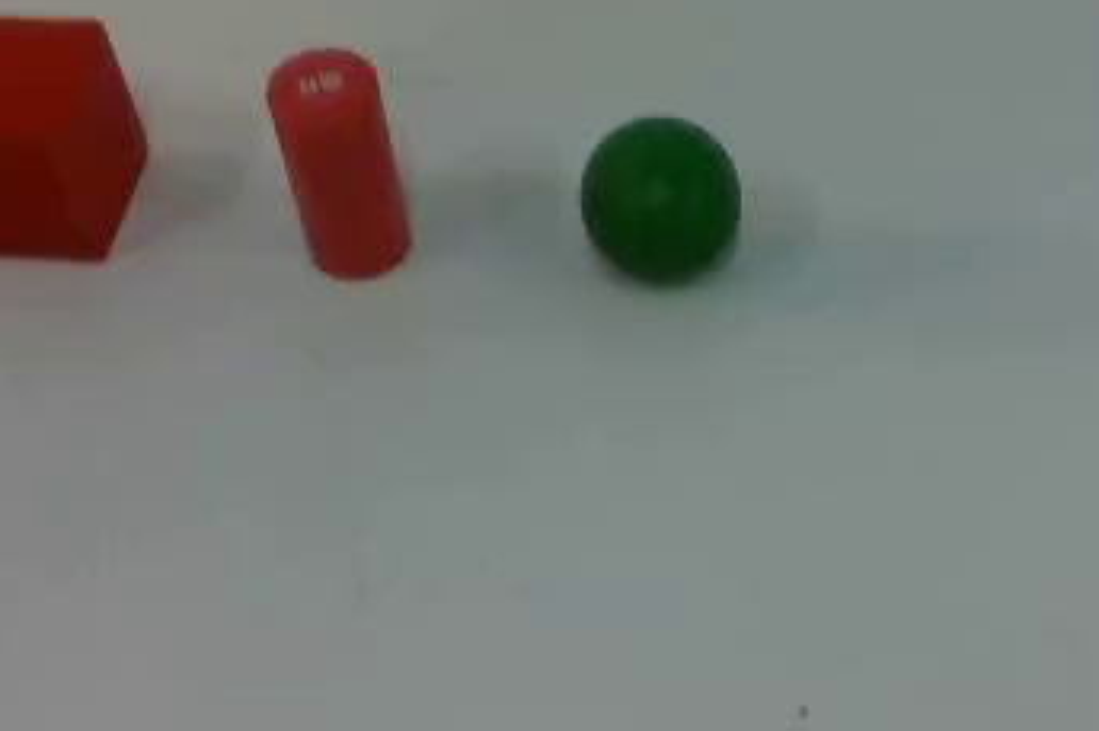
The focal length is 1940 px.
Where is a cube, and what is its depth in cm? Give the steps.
Location: (14, 135)
Edges: (9, 254), (16, 21)
Span in pixels = sqrt((16 - 9)^2 + (254 - 21)^2) = 233 px
Actual span: about 6.3 cm
Distance = focal length * actual span / span in pixels = 1940 * 6.3 / 233 = 52.5 cm
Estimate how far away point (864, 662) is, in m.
0.451
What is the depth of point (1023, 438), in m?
0.493
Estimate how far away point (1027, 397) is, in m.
0.502
